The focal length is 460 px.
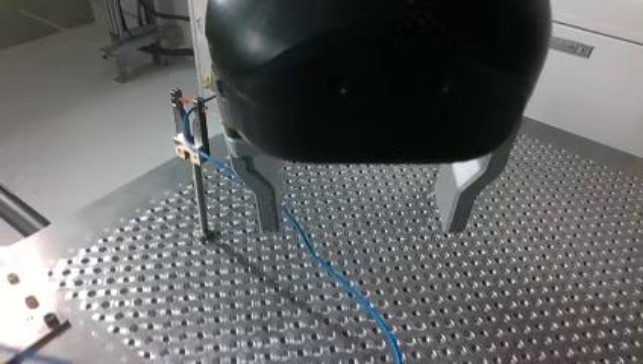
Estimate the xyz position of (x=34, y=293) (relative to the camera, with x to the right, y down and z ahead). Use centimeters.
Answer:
(-26.3, 9.2, 41.8)

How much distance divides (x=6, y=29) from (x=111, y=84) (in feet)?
2.284

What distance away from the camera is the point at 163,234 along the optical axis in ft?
1.623

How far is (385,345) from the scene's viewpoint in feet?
1.355

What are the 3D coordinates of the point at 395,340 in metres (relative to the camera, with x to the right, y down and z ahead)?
(0.063, 0.133, 0.416)

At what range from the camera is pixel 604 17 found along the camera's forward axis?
1013 mm

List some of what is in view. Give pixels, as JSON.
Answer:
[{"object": "blue cable", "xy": [334, 272]}]

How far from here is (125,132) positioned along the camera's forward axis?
1.830 m

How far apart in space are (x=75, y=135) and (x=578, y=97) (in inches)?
67.34

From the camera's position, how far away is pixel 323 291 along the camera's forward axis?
1.485 feet

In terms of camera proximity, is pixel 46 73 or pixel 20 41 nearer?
pixel 46 73

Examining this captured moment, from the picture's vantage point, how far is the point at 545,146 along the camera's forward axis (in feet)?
2.291

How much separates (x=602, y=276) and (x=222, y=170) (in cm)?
45.6

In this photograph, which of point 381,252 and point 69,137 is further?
point 69,137

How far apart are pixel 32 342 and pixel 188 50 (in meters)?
2.046

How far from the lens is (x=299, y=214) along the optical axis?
0.537 m

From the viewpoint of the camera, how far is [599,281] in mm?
495

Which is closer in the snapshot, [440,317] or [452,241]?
[440,317]
